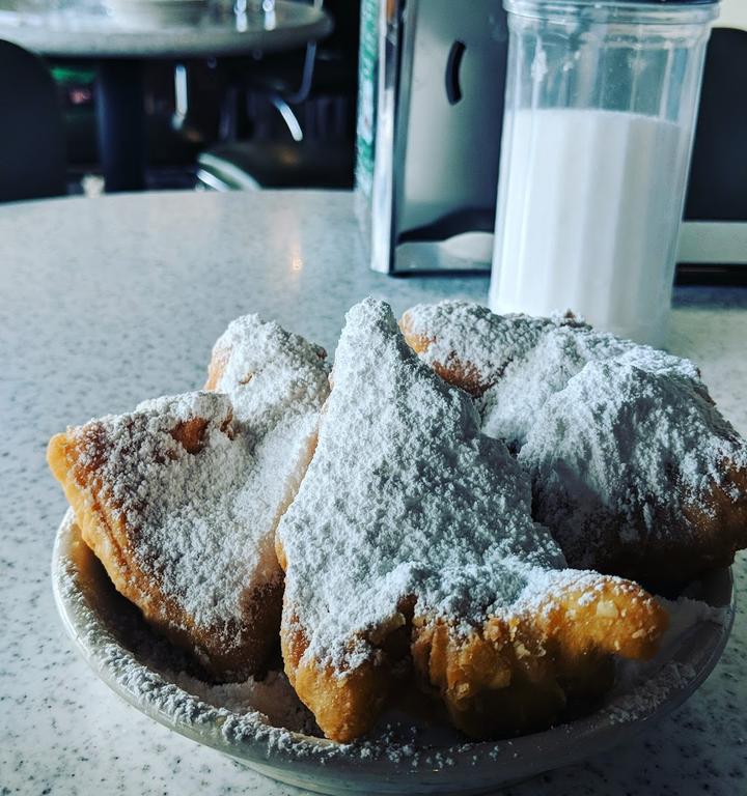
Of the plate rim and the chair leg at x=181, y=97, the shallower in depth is the plate rim.
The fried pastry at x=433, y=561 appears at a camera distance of 0.351 m.
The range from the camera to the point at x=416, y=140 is 0.734 m.
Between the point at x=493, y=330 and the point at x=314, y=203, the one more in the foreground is the point at x=493, y=330.
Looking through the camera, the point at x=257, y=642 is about 0.370 m away.
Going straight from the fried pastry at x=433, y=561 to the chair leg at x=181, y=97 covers 2.450 m.
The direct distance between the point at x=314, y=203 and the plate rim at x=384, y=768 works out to 0.620 m.
